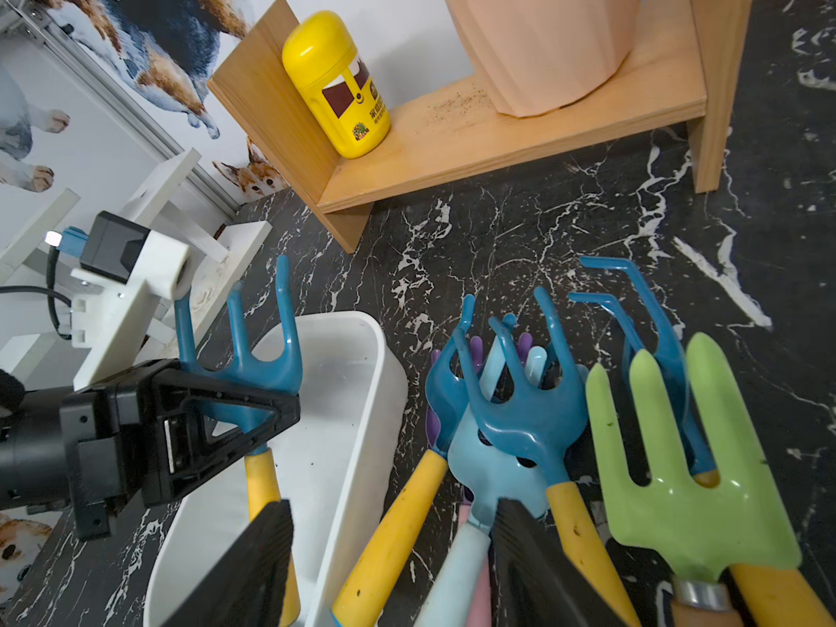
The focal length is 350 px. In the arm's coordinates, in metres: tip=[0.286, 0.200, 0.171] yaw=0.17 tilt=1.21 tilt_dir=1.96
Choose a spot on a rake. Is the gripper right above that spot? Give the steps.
Rake: pixel (255, 380)
Going straight down, the gripper lands at: (535, 578)
Error right in the image ≈ -0.136 m
Error up in the image ≈ 0.099 m
Image right, in the arm's axes = (cos(yaw), sin(yaw)) = (cos(0.17), sin(0.17)) = (0.986, 0.169)
Image up, in the arm's axes = (-sin(yaw), cos(yaw)) = (-0.169, 0.986)
Move = error right × image right + error up × image up = -0.136 × (0.986, 0.169) + 0.099 × (-0.169, 0.986) = (-0.151, 0.075) m
New position = tip + move = (0.286, 0.200) + (-0.151, 0.075) = (0.135, 0.275) m
Length of the move = √((-0.151)² + 0.075²) = 0.169 m
Lined up (within 0.02 m)? 0.169 ≥ 0.02, so no
